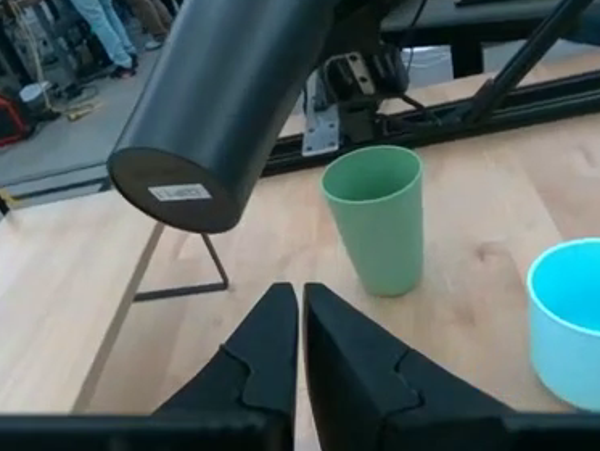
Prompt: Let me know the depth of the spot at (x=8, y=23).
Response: 3.962 metres.

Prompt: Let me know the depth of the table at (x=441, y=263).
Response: 0.519 metres.

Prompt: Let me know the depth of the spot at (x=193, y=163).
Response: 0.196 metres.

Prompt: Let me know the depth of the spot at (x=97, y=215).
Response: 0.464 metres.

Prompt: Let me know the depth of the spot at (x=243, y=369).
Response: 0.068 metres.

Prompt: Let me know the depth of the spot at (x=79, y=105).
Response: 4.018 metres.

